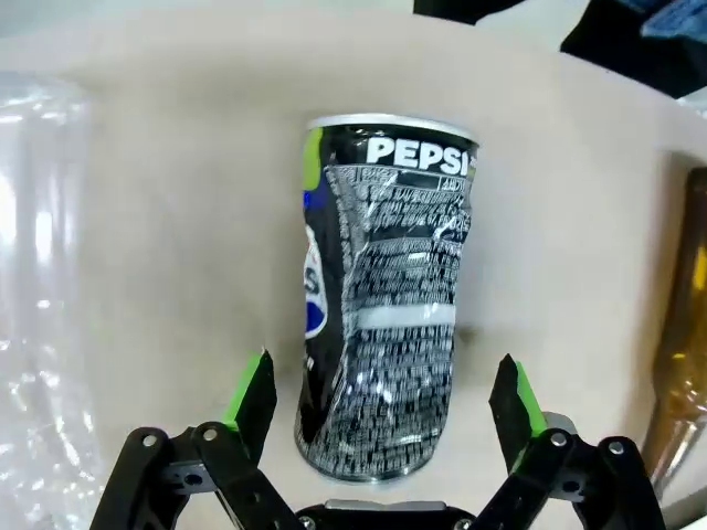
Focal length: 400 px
Prompt: Work out how far the surface at [485, 148] is from the camera's viewpoint. Answer in mm.
Response: Roughly 144 mm

Prompt: Which has the lower depth value, the surface at [432, 304] or the surface at [677, 176]?
Response: The surface at [432, 304]

Prompt: What's the distance to the surface at [260, 271] from the camera position (mm)?
Response: Roughly 147 mm

Prompt: Is the camera closer to the surface at [323, 436] than to the surface at [477, 329]?
Response: Yes

Prompt: Along the viewing direction, how far away is the surface at [291, 36] (mm)?
Response: Roughly 128 mm

